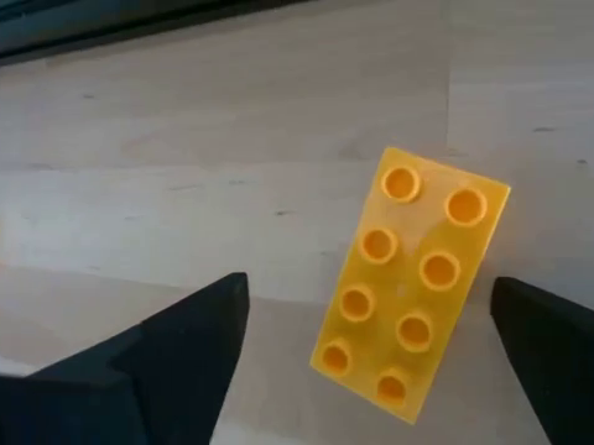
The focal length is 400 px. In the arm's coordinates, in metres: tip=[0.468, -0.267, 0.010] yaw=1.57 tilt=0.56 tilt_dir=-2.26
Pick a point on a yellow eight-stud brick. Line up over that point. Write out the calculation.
Yellow eight-stud brick: pixel (418, 297)
Where the gripper would land: (372, 289)
Gap right in the image: about 0.014 m
Gap up in the image: about 0.001 m
Image right, in the arm's axes = (cos(yaw), sin(yaw)) = (cos(1.57), sin(1.57)) = (0.001, 1.000)
Image up, in the arm's axes = (-sin(yaw), cos(yaw)) = (-1.000, 0.001)
Move = gap right * image right + gap up * image up = 0.014 * (0.001, 1.000) + 0.001 * (-1.000, 0.001) = (-0.001, 0.014) m
New position = tip + move = (0.468, -0.267) + (-0.001, 0.014) = (0.467, -0.253) m
Length of the move = sqrt((-0.001)^2 + 0.014^2) = 0.014 m
Lined up to begin with (within 0.02 m)? 0.014 < 0.02, so yes
